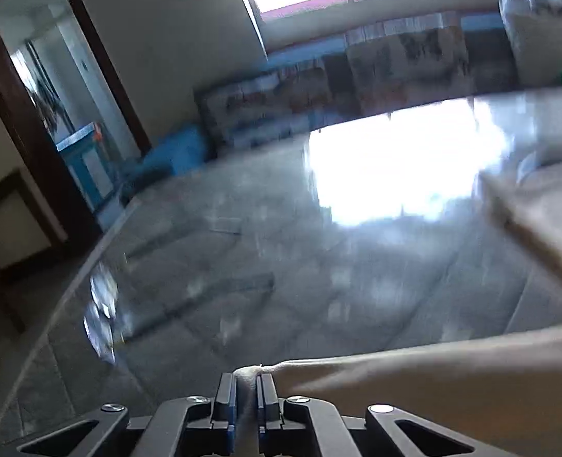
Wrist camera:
| sensor-to-spot at 423,360 distance | 144 mm |
| sensor-to-spot at 477,377 distance | 133 mm |
| sensor-to-spot at 272,59 distance | 1833 mm |
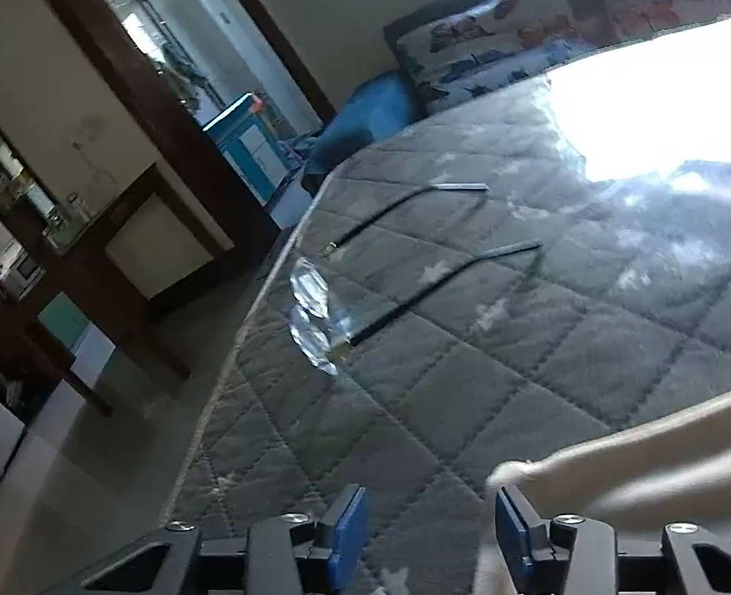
| sensor-to-spot at 20,150 distance | 2434 mm |
| sensor-to-spot at 38,84 distance | 2166 mm |
| sensor-to-spot at 664,198 distance | 251 mm |
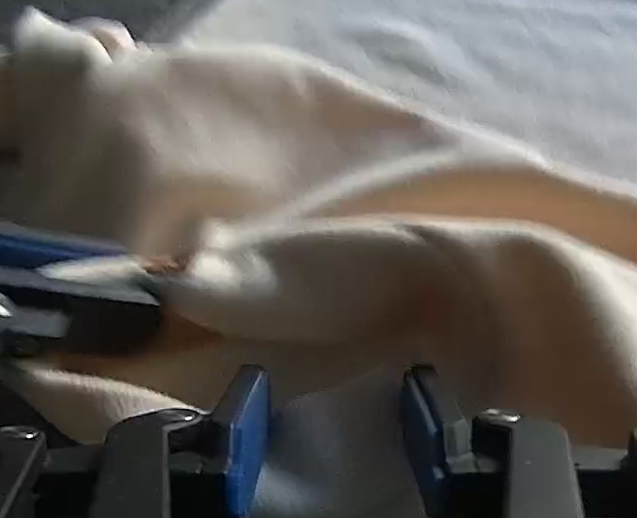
| sensor-to-spot at 536,313 distance | 138 mm |
| sensor-to-spot at 308,231 distance | 158 mm |
| sensor-to-spot at 40,213 distance | 203 mm |
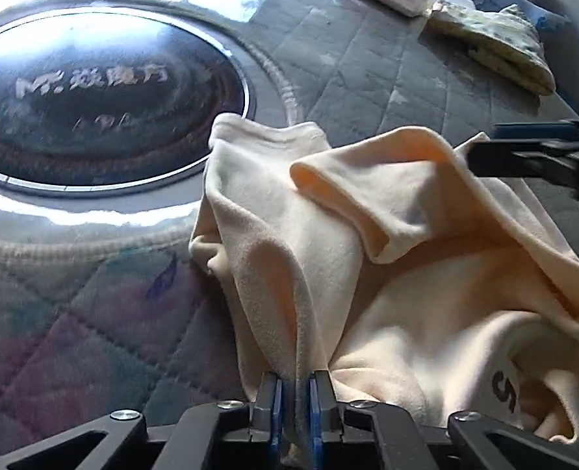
| sensor-to-spot at 449,235 distance | 226 mm |
| sensor-to-spot at 151,399 distance | 181 mm |
| sensor-to-spot at 102,247 distance | 219 mm |
